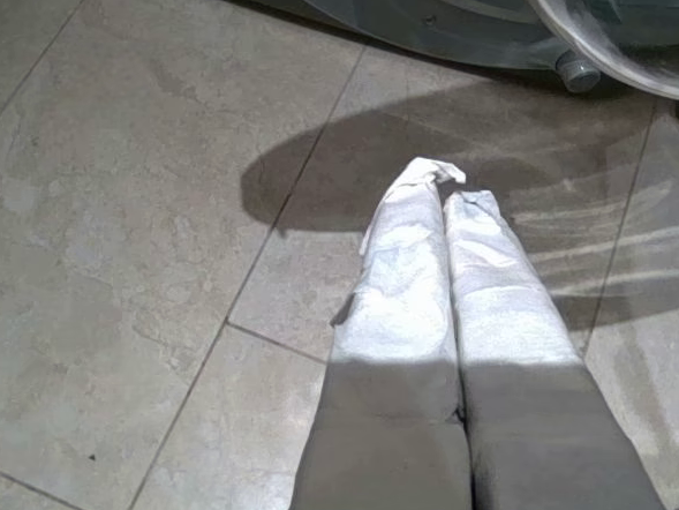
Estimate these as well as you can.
Seen from the camera, of the spot at pixel 55,70 and the spot at pixel 153,503 the further one is the spot at pixel 55,70.
In this image, the depth of the spot at pixel 39,79 is roughly 84.8 centimeters.
When the spot at pixel 344,245 and the spot at pixel 431,4 are compared by distance to the camera, the closer is the spot at pixel 431,4.
The depth of the spot at pixel 186,349 is 72.3 centimeters.
The z-distance from the camera to the spot at pixel 664,164 is 79.6 centimeters.
The spot at pixel 431,4 and the spot at pixel 39,79 sit about 59.4 centimeters from each other.
